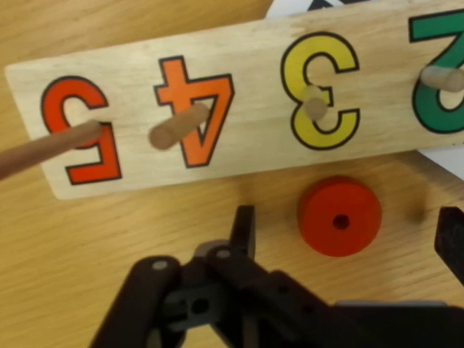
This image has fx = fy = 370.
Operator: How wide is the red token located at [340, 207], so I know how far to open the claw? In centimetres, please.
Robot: ~3.6 centimetres
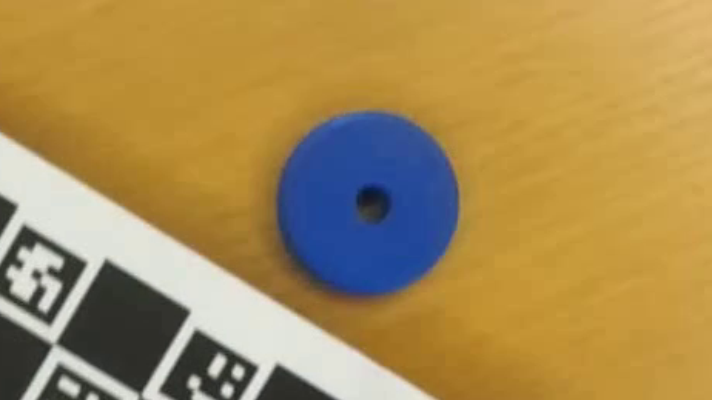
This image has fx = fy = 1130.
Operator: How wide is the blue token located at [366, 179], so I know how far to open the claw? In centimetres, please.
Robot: ~3.7 centimetres
